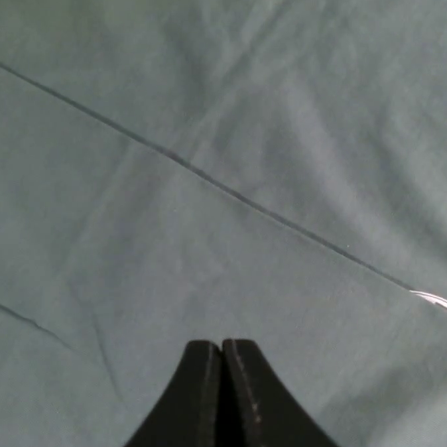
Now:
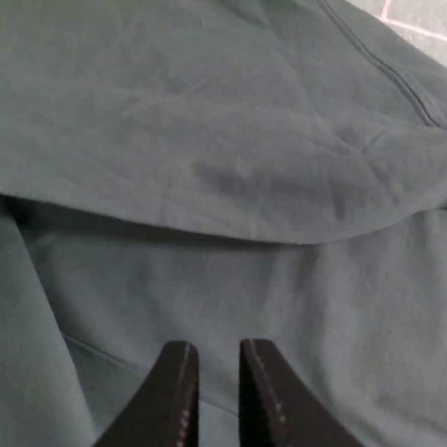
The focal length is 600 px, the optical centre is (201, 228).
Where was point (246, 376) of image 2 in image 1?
on the gripper
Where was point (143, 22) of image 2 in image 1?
out of view
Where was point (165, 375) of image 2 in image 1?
on the gripper
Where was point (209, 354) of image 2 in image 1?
[440, 219]
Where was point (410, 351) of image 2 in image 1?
out of view
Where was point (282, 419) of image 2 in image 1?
on the gripper
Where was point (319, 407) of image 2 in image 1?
on the gripper
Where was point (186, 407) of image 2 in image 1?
on the gripper
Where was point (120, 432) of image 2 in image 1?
on the gripper
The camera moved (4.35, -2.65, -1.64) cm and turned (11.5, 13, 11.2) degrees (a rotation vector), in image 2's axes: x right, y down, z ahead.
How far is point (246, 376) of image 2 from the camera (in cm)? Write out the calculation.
Match in image 1: it moves with the camera, so can't triangulate
Depth by eye ~ 10.5 cm
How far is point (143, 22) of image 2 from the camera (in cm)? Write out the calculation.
Match in image 1: out of view, so can't triangulate
Depth by eye ~ 36.7 cm
